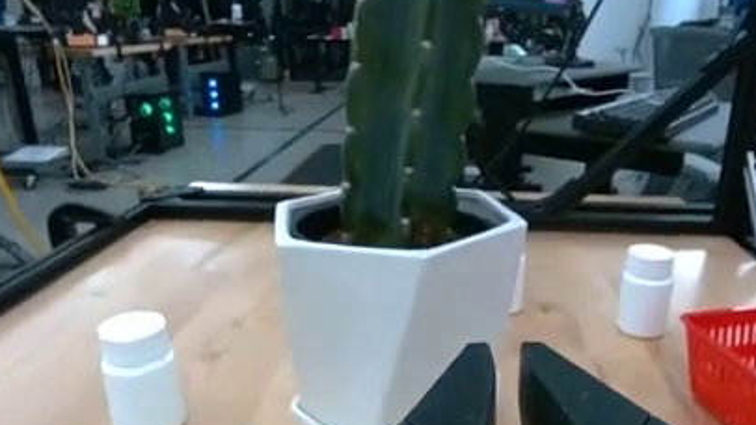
Given the green cactus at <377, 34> and the white-capped bottle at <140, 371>, which one is farther from the end-effector's fingertips?
Answer:
the white-capped bottle
Along the horizontal axis, is the round cap at <133, 334> left of the end effector? Return a boolean.
Answer:
true
Which lateral side of the fingertips, as seen in the photo, is the pot at <386, 308> on?
Answer:
left
Relative to where the green cactus is in the frame, is the round cap at <133, 334> up or down?
Answer:
down
In the image, is the green cactus up or down from the pot at <386, 308>?
Answer:
up
